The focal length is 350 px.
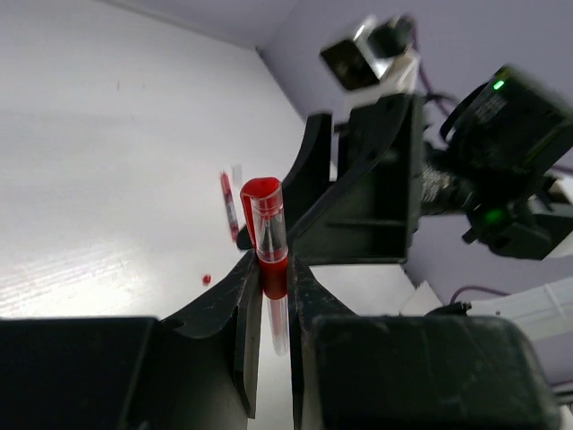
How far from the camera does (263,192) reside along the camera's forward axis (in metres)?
0.101

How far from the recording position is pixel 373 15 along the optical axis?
764 mm

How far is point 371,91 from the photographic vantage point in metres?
0.254

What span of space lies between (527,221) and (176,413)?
0.299 metres

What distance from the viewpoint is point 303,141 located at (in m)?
0.260

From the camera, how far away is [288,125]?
78.4 centimetres

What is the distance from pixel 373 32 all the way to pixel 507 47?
0.575 m

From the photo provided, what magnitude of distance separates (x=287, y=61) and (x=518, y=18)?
50.5 centimetres

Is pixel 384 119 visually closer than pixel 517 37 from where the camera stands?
Yes

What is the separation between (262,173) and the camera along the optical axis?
2.006ft

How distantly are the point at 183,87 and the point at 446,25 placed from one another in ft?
1.733

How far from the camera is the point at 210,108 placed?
61.4cm

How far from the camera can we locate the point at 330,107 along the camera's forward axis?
0.863 metres

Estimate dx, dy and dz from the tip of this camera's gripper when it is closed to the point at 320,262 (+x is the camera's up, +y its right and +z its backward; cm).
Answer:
(-0.6, 2.3, -4.0)

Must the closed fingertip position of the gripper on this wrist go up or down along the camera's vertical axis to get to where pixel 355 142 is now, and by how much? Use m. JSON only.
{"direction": "up", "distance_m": 0.068}

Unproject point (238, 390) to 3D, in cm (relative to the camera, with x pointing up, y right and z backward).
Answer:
(-3.9, -1.2, -8.0)

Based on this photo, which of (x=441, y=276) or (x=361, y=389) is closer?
(x=361, y=389)

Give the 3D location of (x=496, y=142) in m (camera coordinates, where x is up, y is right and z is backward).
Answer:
(0.053, 0.141, -0.236)

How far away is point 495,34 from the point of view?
647 millimetres

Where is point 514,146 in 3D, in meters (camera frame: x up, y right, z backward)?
(0.050, 0.152, -0.233)

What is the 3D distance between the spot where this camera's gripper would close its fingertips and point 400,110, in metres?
0.113

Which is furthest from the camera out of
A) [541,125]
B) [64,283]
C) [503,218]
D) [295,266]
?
[64,283]

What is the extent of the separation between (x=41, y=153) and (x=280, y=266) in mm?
351

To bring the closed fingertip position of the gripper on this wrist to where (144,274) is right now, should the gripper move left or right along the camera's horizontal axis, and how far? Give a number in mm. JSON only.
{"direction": "left", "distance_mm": 144}

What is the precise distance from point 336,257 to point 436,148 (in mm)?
129

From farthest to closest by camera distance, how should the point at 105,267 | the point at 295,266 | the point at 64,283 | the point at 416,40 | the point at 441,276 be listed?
the point at 441,276 → the point at 416,40 → the point at 105,267 → the point at 64,283 → the point at 295,266
